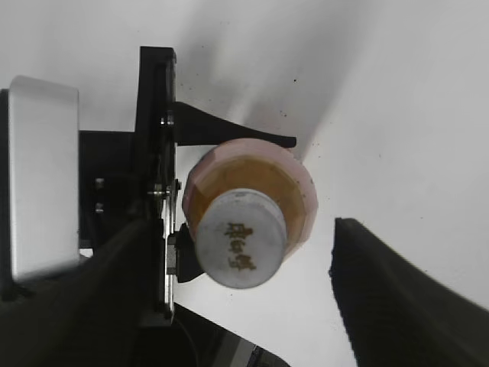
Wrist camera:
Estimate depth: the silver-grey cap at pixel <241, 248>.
10.9 centimeters
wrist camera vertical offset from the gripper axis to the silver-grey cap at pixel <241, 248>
0.8 centimeters up
